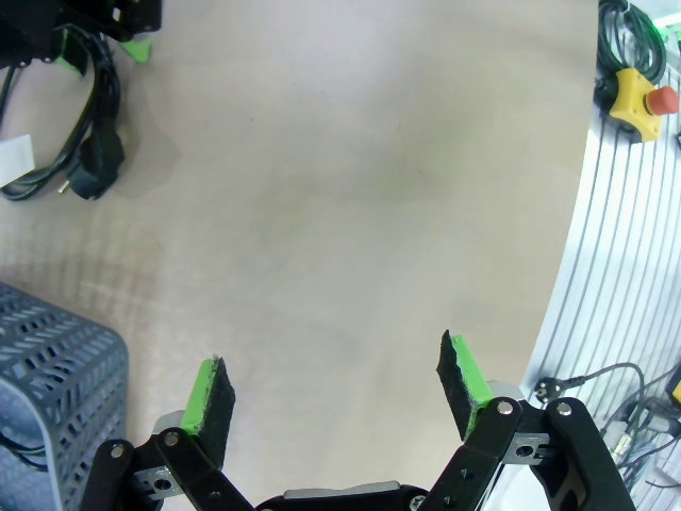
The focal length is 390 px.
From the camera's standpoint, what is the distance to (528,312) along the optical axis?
27.7cm

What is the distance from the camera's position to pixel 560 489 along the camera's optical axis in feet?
0.25

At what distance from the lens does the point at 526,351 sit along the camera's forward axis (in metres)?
0.28

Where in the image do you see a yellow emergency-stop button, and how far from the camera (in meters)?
[637, 96], 0.355 meters

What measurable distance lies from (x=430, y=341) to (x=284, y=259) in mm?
119

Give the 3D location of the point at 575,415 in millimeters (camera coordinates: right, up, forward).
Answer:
(63, -42, 85)

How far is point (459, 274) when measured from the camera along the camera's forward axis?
0.27m

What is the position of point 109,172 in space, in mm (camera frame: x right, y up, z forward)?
(-147, 56, 210)

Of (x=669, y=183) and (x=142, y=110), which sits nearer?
(x=142, y=110)

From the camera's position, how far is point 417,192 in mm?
257

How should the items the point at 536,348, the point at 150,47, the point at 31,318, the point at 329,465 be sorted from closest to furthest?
the point at 31,318, the point at 150,47, the point at 329,465, the point at 536,348

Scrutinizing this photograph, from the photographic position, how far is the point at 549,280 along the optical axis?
27.6 centimetres

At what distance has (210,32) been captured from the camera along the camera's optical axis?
0.23 metres

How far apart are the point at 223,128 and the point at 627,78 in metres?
0.49

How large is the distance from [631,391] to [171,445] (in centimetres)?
65.8

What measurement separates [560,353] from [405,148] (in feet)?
1.20

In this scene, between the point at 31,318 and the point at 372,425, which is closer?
the point at 31,318

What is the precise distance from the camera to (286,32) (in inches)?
9.24
